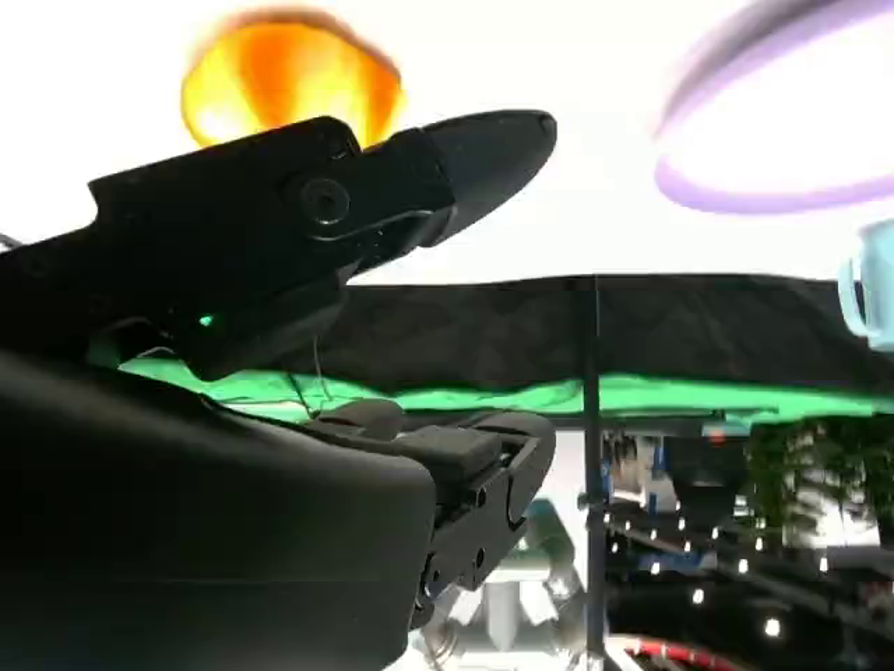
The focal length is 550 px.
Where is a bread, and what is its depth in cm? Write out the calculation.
Pixel: (291, 77)
Edges: (185, 78), (400, 78)
Size in pixels = 400 - 185 = 215 px
Physical size: about 9.4 cm
Distance = focal length * physical size / size in pixels = 550 * 9.4 / 215 = 24.0 cm
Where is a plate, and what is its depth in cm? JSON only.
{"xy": [782, 155], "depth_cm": 31.6}
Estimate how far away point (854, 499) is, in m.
3.510
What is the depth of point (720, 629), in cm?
452.2
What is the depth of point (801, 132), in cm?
29.5
